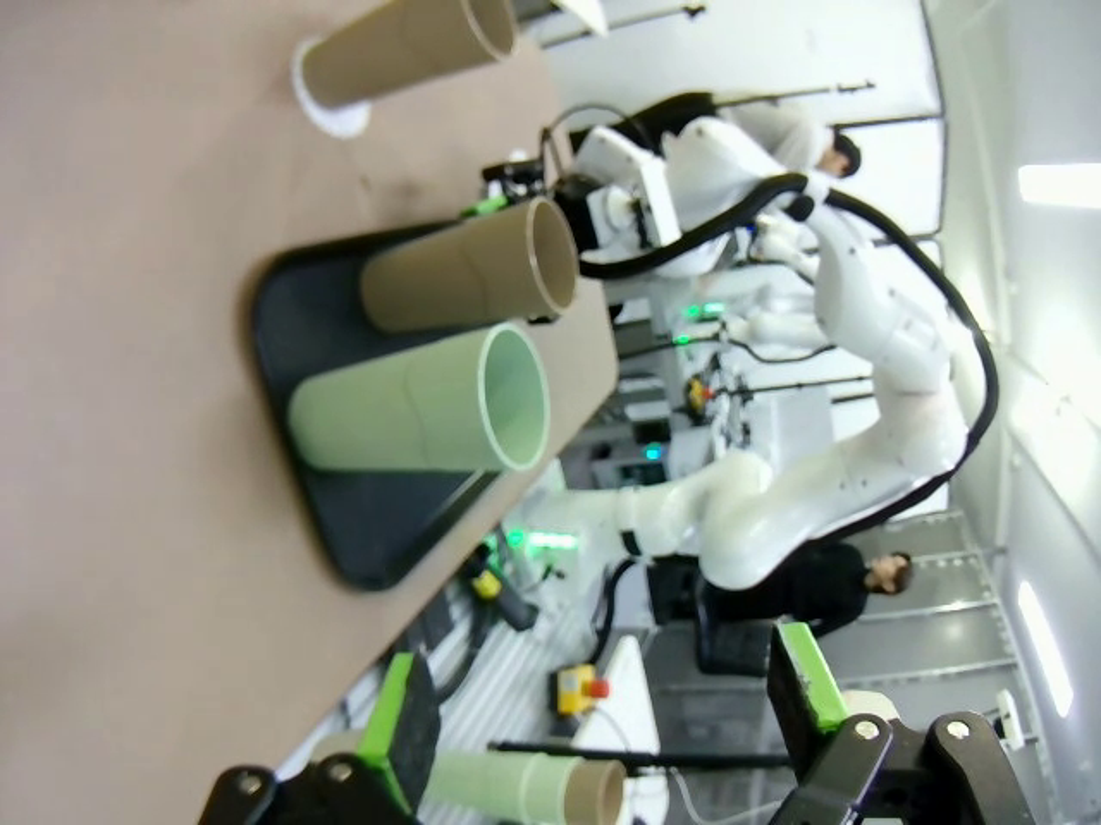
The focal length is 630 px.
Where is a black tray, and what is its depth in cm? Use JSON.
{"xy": [381, 519], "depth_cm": 48.2}
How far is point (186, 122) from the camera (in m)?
0.322
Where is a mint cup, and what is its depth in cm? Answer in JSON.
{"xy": [453, 404], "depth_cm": 33.2}
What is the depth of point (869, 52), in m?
2.764
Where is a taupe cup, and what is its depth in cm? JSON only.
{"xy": [503, 265], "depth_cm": 41.3}
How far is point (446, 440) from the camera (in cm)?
34.3
